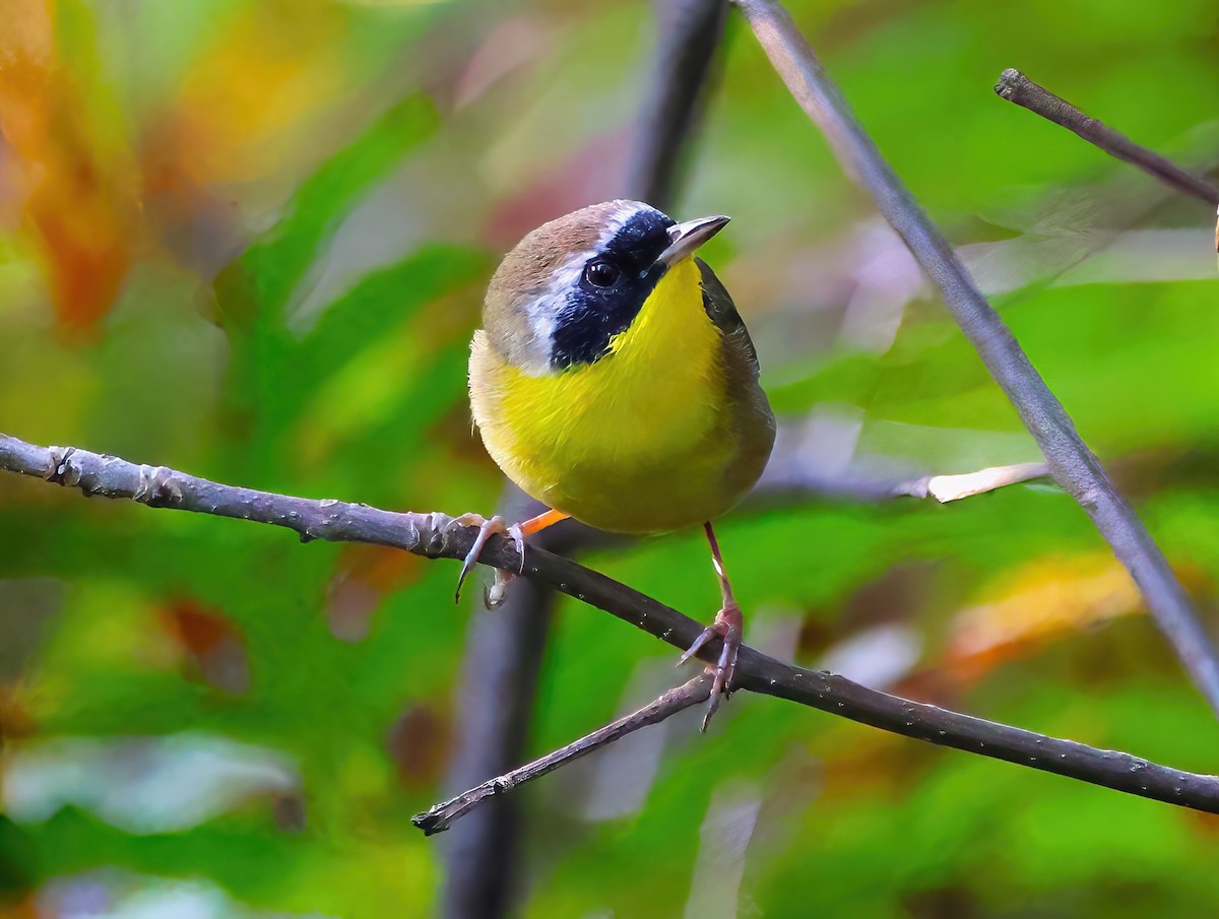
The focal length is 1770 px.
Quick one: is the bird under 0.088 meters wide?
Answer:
yes
